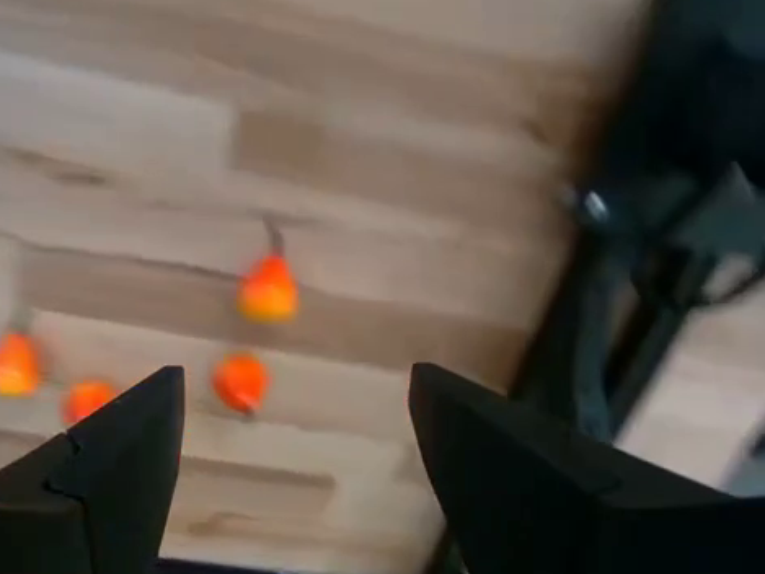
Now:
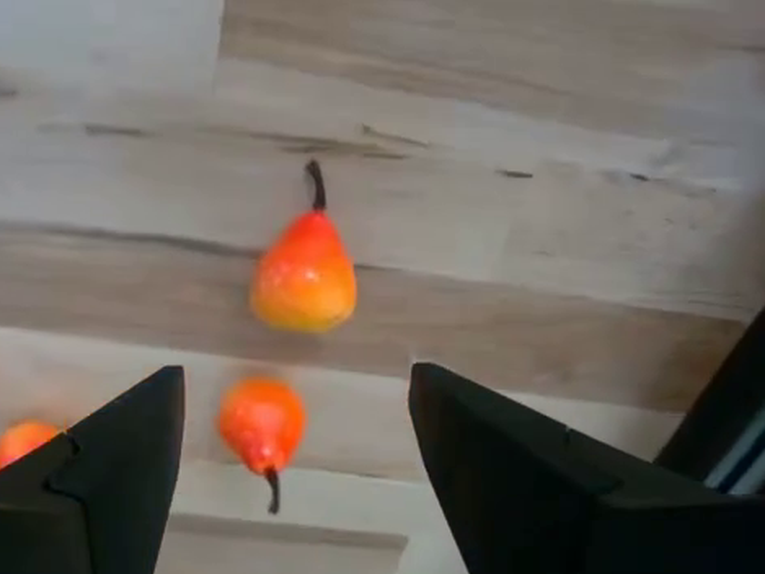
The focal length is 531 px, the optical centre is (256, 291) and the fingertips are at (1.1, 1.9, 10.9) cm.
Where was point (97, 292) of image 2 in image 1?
[145, 297]
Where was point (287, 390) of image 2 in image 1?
[257, 364]
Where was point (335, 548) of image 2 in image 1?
[285, 486]
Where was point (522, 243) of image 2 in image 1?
[395, 278]
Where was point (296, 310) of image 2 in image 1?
[263, 312]
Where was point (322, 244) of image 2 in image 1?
[279, 274]
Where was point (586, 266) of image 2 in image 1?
[433, 292]
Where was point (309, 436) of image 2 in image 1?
[270, 397]
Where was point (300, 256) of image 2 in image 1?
[266, 281]
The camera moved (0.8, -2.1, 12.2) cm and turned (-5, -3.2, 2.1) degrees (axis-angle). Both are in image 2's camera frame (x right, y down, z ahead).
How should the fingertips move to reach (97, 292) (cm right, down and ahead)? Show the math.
In image 1: (145, 297)
Lens distortion: small
With the camera's turn undone = (145, 297) rotated by (5, 3.2, -2.1) degrees = (175, 254)
Shift in x = 175 - 97 = 78 px
Pixels from centre = 175 - 256 = -81 px
Depth = (focal length * move right - pixels from centre * move ahead) / shift = (531 * 0.8 - (-81) * 12.2) / 78 = (424.8 - (-988.2)) / 78 = 1413 / 78 = 18.1 cm
Right of the camera = (x - centre x) * depth / focal length = (97 - 256) * 18.1 / 531 = -5.4 cm
Down from the camera = (y - centre y) * depth / focal length = (292 - 291) * 18.1 / 531 = 0.0 cm
From the fingertips = (right, down, depth) - fingertips = (-5.4, 0.0, 18.1) - (1.1, 1.9, 10.9) = (-6.5, -1.9, 7.2) cm
Is that point where the fingertips would close? no
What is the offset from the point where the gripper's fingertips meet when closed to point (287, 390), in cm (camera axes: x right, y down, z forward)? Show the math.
In image 1: (257, 364)
Lens distortion: small
With the camera's turn undone = (257, 364) rotated by (5, 3.2, -2.1) degrees = (288, 317)
Shift in y = 317 - 390 = -73 px
Pixels from centre = 317 - 291 = 26 px
Depth = (focal length * move down - pixels from centre * move ahead) / shift = (531 * (-2.1) - 26 * 12.2) / (-73) = (-1115.1 - 317.2) / (-73) = -1432.3 / (-73) = 19.6 cm
Right of the camera = (x - centre x) * depth / focal length = (287 - 256) * 19.6 / 531 = 1.1 cm
Down from the camera = (y - centre y) * depth / focal length = (390 - 291) * 19.6 / 531 = 3.7 cm
From the fingertips = (right, down, depth) - fingertips = (1.1, 3.7, 19.6) - (1.1, 1.9, 10.9) = (0.0, 1.8, 8.7) cm
Is that point where the fingertips would close? no
